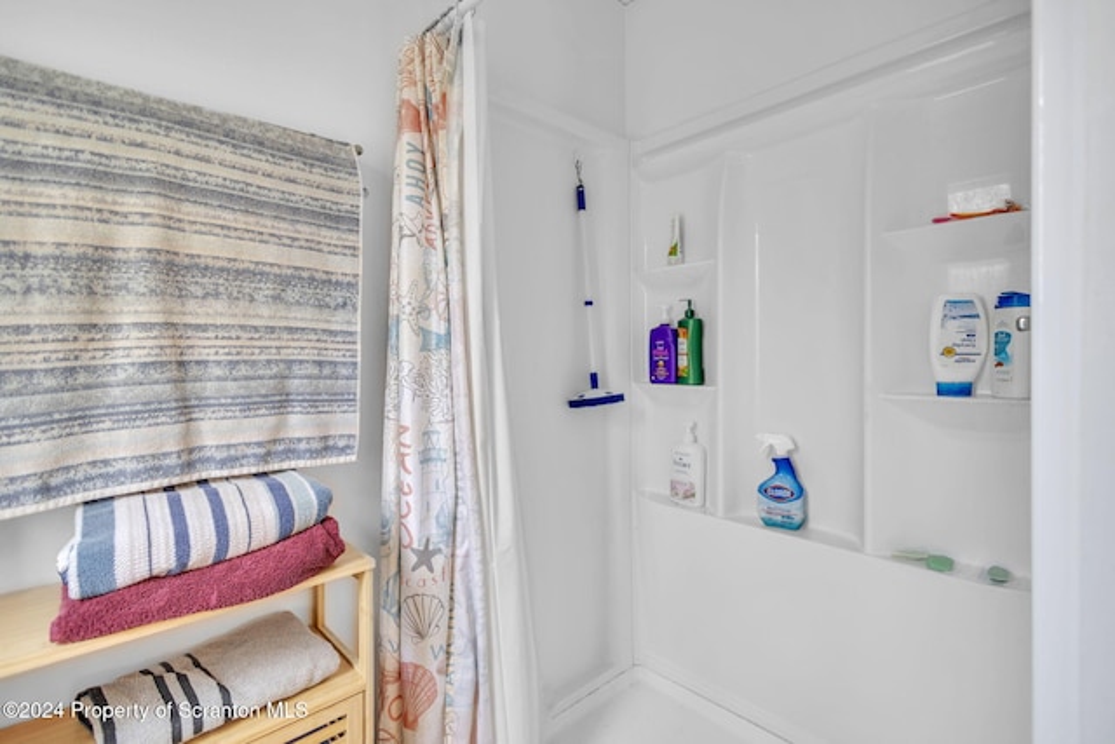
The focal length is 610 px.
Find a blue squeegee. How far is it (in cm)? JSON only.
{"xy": [589, 312], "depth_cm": 170.5}
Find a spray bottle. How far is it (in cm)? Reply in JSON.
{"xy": [781, 486], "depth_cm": 149.8}
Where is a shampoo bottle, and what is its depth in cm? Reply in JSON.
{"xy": [1011, 345], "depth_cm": 117.3}
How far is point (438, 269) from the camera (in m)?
1.21
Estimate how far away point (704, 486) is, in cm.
167.1
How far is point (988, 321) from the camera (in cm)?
122.5
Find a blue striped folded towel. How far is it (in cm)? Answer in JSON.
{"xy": [183, 527], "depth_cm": 89.8}
